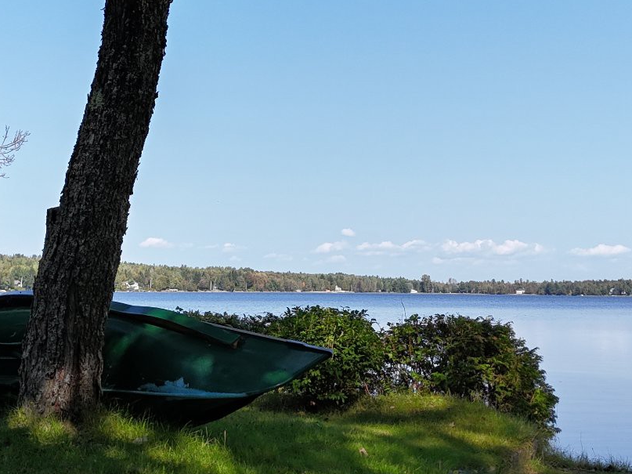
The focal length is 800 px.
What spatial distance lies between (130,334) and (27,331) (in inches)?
42.9

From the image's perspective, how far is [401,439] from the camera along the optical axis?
9042 millimetres

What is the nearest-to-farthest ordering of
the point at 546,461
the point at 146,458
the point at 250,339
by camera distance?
the point at 146,458, the point at 250,339, the point at 546,461

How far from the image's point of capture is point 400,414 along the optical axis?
34.9 ft

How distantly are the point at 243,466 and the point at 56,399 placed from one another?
1605 mm

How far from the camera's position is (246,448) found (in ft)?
23.0

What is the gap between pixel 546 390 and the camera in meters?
11.7

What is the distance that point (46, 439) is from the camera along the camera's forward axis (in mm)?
6222

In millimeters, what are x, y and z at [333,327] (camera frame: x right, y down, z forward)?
(231, 1233, 11226)

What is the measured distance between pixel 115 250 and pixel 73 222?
0.43 metres

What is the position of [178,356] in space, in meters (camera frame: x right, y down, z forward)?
(-1.28, 1.09, 7.53)

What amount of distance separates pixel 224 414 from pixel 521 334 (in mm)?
38284

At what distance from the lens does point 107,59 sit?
676 cm

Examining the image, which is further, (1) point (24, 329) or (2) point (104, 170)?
(1) point (24, 329)

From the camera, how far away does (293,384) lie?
10.9 metres

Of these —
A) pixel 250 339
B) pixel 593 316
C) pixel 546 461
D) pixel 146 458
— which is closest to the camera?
pixel 146 458

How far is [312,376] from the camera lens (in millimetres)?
10832

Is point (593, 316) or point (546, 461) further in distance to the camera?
point (593, 316)

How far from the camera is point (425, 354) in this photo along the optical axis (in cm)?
1146

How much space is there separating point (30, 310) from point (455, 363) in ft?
20.3

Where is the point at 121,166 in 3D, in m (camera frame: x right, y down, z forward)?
(-1.65, -0.60, 6.78)

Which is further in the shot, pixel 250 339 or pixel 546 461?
pixel 546 461

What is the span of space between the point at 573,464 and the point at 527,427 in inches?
35.1
